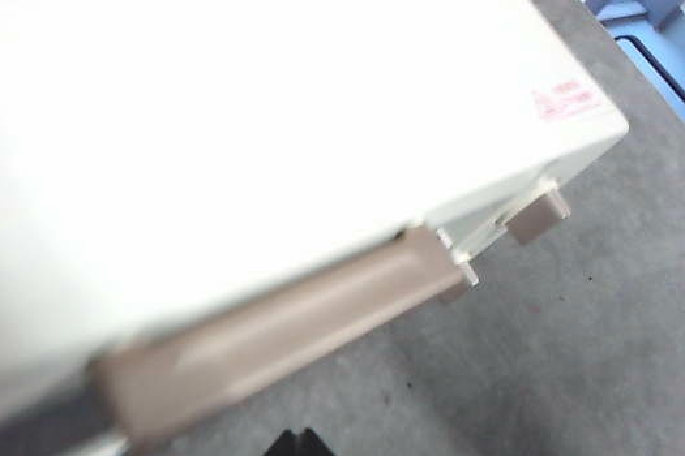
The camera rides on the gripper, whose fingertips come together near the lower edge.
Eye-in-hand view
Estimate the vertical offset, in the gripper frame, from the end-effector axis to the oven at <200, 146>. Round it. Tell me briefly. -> Approximately 0.05 m up.
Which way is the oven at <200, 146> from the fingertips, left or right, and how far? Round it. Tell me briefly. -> 0.03 m left or so.
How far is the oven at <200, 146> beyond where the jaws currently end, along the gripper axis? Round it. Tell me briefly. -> Around 0.08 m to go.
